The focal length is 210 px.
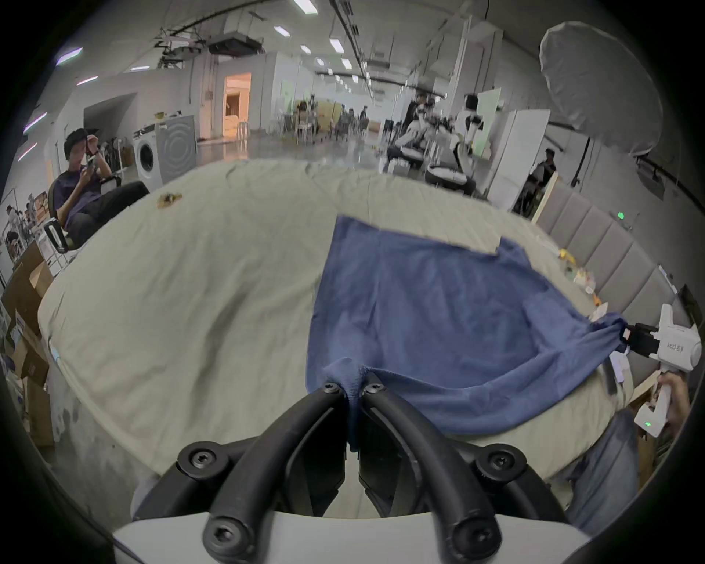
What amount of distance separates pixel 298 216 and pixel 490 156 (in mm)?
3925

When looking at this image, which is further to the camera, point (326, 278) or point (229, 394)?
point (326, 278)

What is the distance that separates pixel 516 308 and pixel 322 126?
672.6 cm

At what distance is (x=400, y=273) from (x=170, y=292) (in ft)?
1.262

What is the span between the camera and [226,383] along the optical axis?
0.183m

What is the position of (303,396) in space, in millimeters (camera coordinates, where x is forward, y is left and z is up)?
(193, 52, -118)

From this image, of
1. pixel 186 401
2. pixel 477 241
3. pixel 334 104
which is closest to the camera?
pixel 186 401

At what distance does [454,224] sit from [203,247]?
2.201ft

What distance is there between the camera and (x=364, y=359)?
230 millimetres

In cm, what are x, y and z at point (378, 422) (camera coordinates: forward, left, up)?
(7.1, -1.0, -5.6)

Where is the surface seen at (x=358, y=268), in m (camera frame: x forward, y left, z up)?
(0.348, -0.009, 0.024)

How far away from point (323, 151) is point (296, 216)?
4182 mm

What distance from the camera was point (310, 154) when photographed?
3.359 meters

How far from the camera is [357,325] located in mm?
266

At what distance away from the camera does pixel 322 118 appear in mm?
4854

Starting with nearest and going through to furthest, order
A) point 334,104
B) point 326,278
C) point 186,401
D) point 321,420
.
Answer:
1. point 321,420
2. point 186,401
3. point 326,278
4. point 334,104

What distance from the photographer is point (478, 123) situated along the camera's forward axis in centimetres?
177.3

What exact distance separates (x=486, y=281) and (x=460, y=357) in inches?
8.86

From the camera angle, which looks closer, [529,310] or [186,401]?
[186,401]

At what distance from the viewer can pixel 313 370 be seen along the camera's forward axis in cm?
21.4

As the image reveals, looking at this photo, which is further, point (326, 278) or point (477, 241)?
point (477, 241)

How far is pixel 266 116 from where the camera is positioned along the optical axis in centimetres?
446.5

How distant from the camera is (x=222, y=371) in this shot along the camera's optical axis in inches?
7.54
